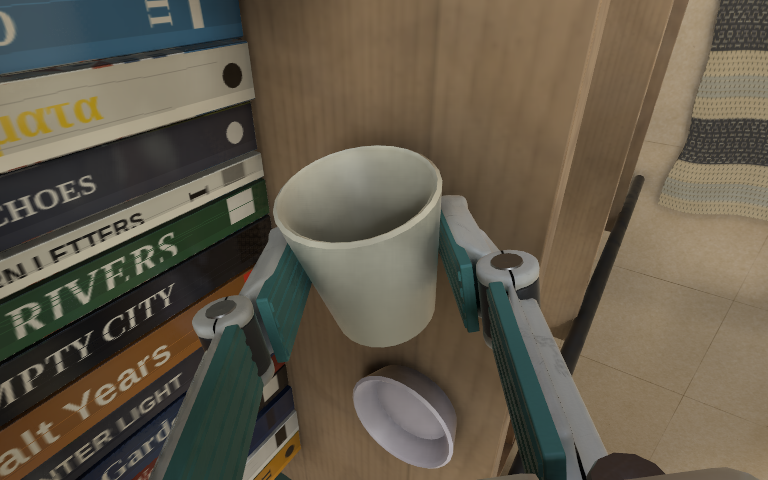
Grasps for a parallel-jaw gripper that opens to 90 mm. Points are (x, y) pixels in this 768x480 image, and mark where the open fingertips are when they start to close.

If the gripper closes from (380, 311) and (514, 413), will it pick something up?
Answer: No

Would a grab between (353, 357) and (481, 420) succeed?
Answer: Yes

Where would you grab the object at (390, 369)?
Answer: [[358, 360], [472, 451]]

